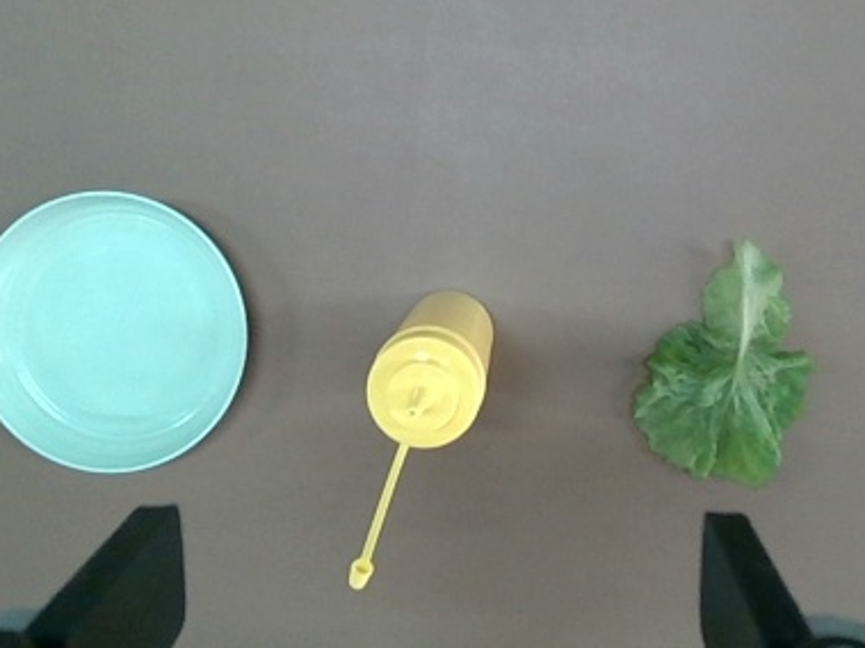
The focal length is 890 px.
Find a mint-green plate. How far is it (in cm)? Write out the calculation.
Position in the image: (106, 311)
Opposite edges: (106, 192), (106, 471)
Size in pixels = 471 - 192 = 279 px
Real size: about 19.8 cm
Depth = focal length * real size / size in pixels = 890 * 19.8 / 279 = 63.2 cm
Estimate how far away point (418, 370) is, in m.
0.461
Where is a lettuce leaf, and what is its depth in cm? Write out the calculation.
Position in the image: (720, 398)
Opposite edges: (689, 471), (772, 264)
Size in pixels = sqrt((772 - 689)^2 + (471 - 264)^2) = 223 px
Real size: about 15.6 cm
Depth = focal length * real size / size in pixels = 890 * 15.6 / 223 = 62.3 cm
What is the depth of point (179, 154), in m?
0.632
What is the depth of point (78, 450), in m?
0.627
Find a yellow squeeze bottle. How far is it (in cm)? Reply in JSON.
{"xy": [430, 370], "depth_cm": 46.2}
